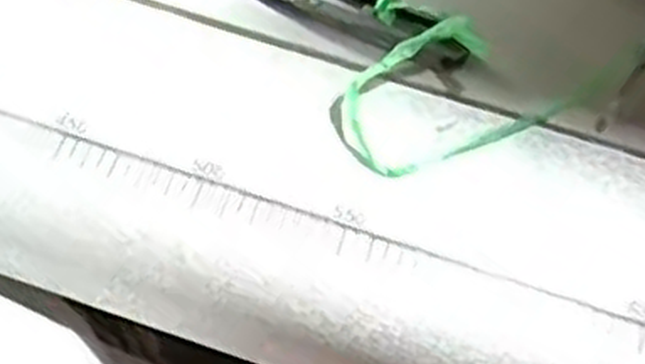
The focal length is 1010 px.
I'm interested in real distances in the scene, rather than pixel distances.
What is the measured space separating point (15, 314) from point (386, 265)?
0.123 m

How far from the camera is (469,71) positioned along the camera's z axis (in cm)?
37.8

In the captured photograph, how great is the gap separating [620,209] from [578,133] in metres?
0.032

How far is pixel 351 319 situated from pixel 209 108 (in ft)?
0.292

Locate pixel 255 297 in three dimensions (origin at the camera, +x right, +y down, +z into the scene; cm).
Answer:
(-2.2, 3.7, 32.8)

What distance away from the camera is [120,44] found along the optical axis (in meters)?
0.366

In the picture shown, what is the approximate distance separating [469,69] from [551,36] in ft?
0.121

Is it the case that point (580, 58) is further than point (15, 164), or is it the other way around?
point (580, 58)

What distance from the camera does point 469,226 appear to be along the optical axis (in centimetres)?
34.3

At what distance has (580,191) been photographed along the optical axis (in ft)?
1.183

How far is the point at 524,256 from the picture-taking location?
0.341 m

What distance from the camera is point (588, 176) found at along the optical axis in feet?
1.196

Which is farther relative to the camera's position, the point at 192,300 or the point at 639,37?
the point at 639,37

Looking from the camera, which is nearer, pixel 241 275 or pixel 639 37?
pixel 241 275

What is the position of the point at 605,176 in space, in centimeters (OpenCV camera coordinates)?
(9.8, -0.2, 36.6)

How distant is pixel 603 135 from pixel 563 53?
0.035 metres

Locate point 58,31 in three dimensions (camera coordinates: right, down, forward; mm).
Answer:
(-97, -55, 364)

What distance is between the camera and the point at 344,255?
0.332 meters

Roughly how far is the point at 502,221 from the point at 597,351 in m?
0.050

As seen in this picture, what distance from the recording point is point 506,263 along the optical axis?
0.338m

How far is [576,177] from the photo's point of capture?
1.191 ft
